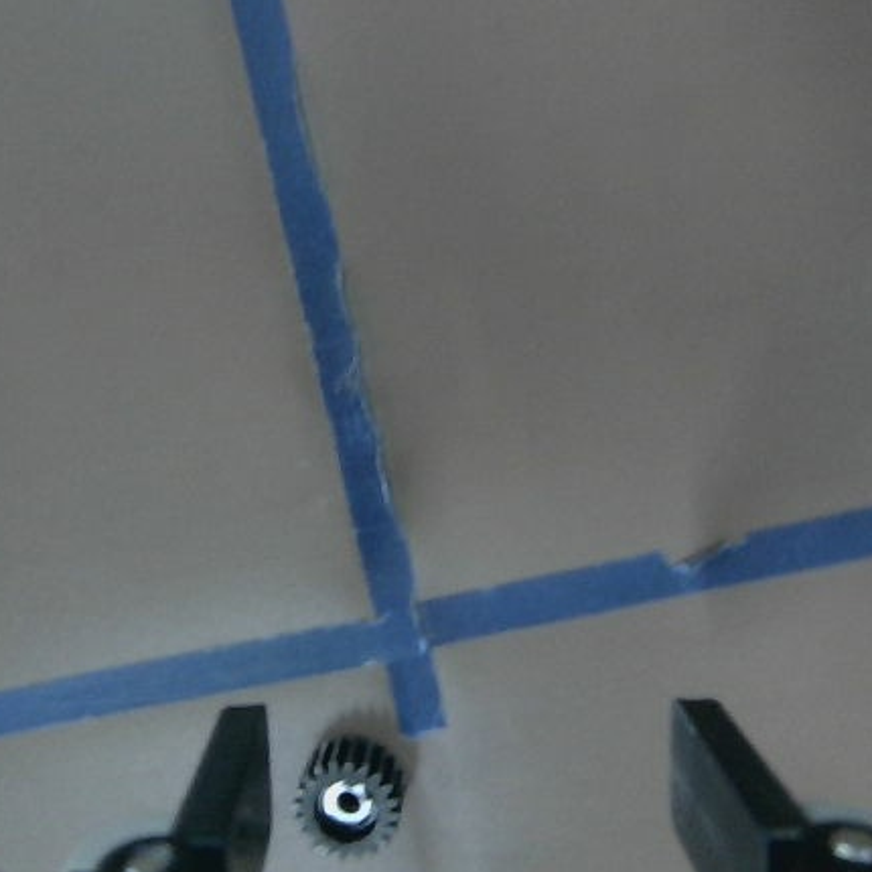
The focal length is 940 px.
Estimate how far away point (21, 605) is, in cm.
20.5
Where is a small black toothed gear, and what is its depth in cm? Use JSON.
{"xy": [349, 785], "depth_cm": 20.4}
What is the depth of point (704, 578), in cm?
19.6
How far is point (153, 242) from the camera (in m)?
0.196
